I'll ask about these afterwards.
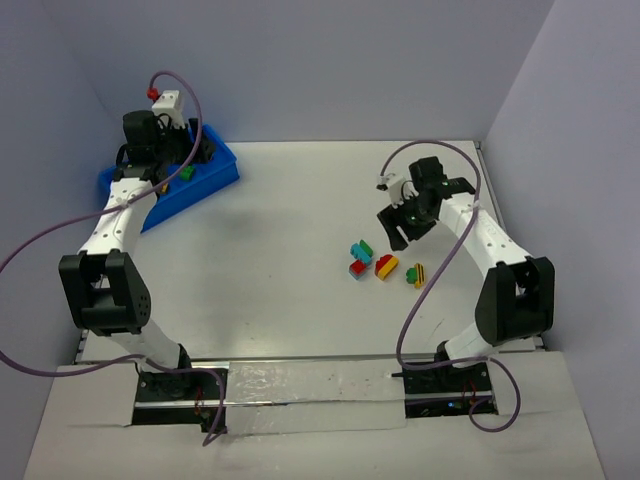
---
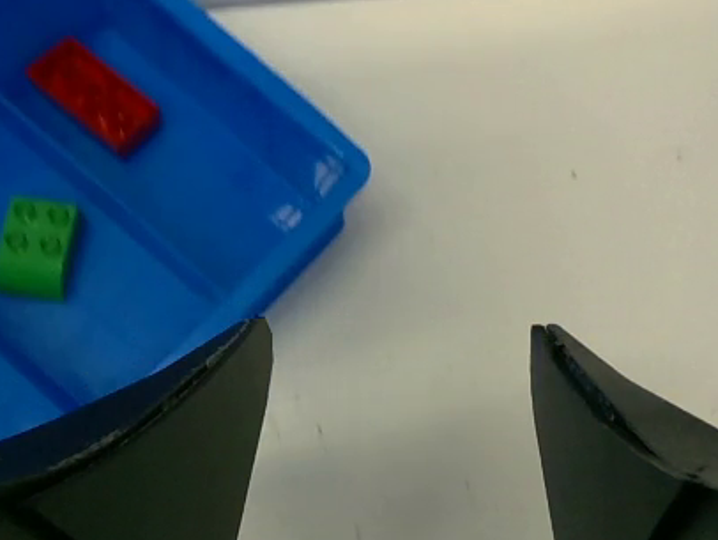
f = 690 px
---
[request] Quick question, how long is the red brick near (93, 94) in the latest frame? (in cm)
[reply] 6.9 cm.
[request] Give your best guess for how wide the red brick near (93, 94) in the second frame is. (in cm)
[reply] 3.5 cm.
